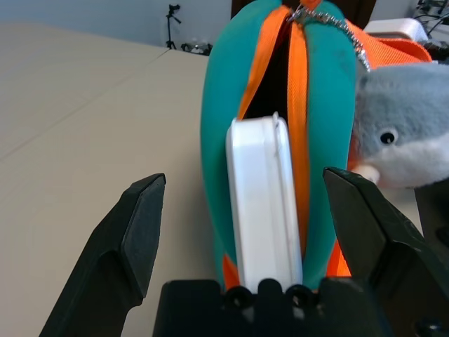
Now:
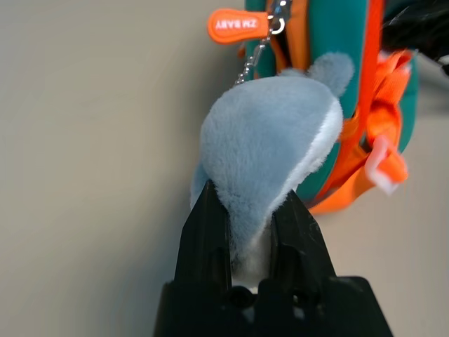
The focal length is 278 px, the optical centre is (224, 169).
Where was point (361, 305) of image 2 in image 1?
on the gripper
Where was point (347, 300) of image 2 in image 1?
on the gripper
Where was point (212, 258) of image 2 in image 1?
on the gripper
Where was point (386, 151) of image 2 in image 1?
hidden
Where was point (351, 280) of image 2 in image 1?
on the gripper
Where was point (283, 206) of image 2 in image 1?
on the gripper
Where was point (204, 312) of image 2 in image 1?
on the gripper
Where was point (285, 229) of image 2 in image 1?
on the gripper
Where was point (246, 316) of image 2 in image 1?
on the gripper
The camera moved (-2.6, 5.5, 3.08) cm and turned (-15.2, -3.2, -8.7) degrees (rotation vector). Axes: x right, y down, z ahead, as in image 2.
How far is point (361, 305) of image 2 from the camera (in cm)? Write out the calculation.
Match in image 1: it moves with the camera, so can't triangulate
Estimated depth ≈ 6.0 cm
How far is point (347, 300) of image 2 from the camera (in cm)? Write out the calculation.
Match in image 1: it moves with the camera, so can't triangulate
Estimated depth ≈ 6.1 cm
